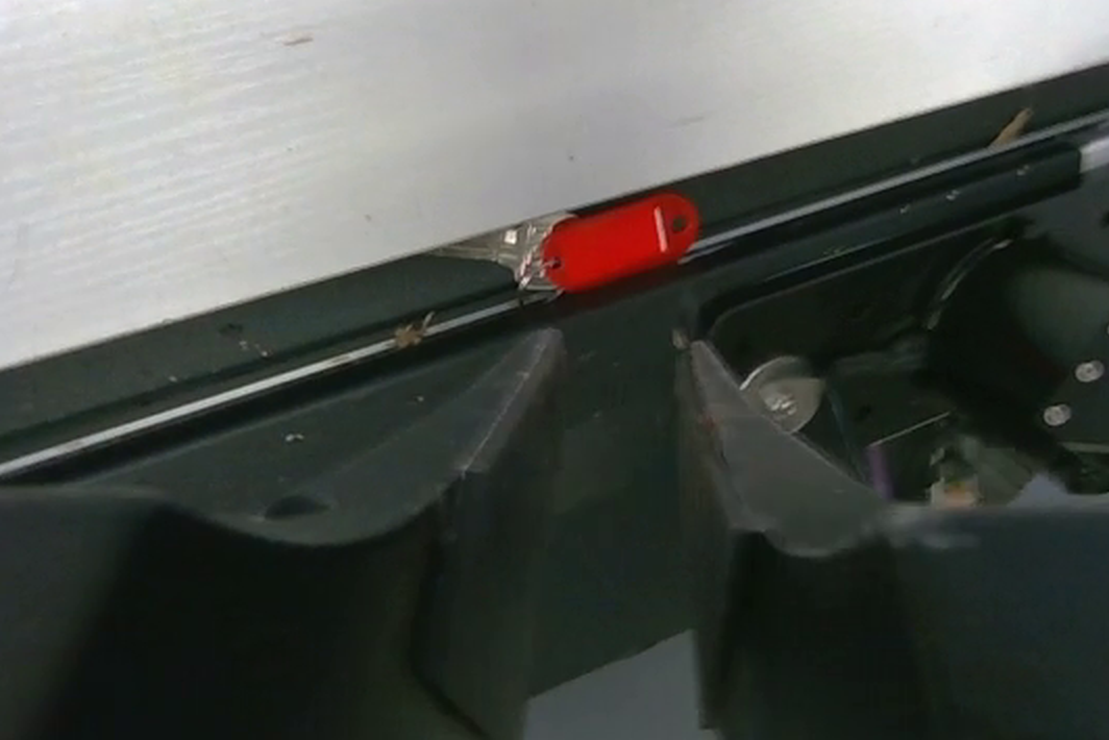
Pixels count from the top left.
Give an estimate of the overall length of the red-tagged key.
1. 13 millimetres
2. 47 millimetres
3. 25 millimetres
2
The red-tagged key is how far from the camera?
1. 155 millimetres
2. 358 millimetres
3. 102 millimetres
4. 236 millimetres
4
